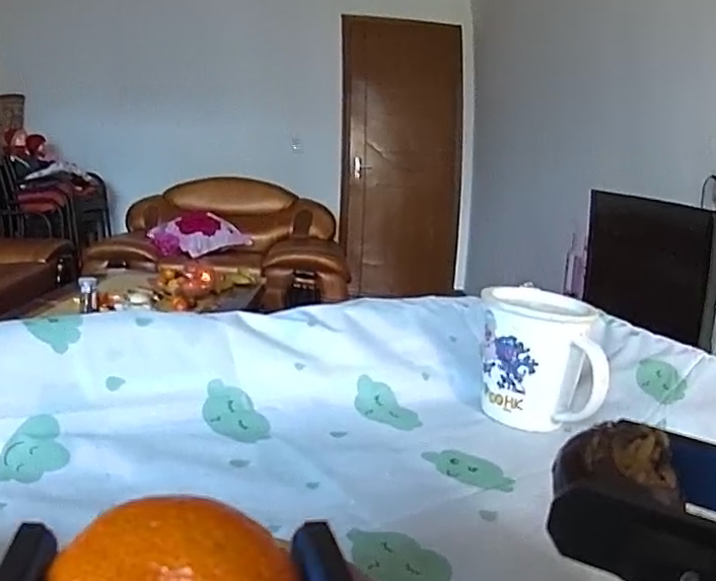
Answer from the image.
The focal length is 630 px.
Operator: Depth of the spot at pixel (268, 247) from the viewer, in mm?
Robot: 3710 mm
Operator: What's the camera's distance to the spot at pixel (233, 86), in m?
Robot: 4.245 m
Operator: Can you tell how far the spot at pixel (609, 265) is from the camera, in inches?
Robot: 80.3 in
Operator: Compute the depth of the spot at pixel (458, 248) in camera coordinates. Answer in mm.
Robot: 4617 mm
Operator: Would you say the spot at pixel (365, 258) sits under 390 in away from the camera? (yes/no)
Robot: yes
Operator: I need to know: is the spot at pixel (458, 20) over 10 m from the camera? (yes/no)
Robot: no
